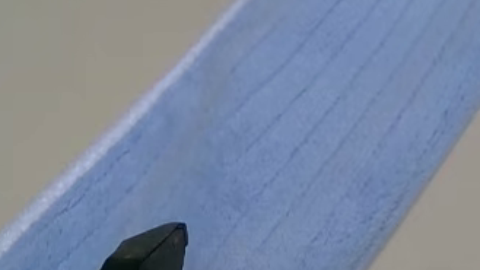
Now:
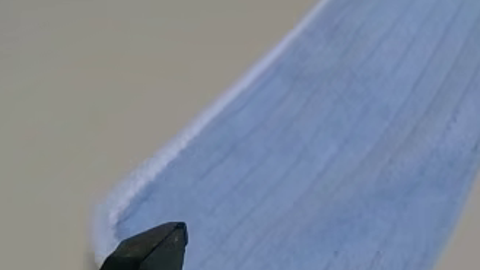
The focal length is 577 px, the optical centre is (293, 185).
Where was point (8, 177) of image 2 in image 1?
[32, 122]
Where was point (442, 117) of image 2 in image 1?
out of view
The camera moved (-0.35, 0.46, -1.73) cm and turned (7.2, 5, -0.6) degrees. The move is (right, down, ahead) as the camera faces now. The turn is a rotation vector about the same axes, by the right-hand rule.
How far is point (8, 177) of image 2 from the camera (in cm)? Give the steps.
In image 1: (32, 122)
Lens distortion: small
With the camera's turn undone = (32, 122) rotated by (-7.2, -5, 0.6) degrees = (-29, 191)
Shift in x = -29 − 8 = -37 px
Pixels from centre = -29 − 293 = -322 px
Depth = (focal length × move right − pixels from centre × move ahead) ÷ shift = (577 × (-0.35) − (-322) × (-1.73)) ÷ (-37) = (-201.95 − 557.06) ÷ (-37) = -759.01 ÷ (-37) = 20.5 cm
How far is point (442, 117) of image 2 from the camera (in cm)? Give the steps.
In image 1: out of view, so can't triangulate
Estimated depth ≈ 22.9 cm
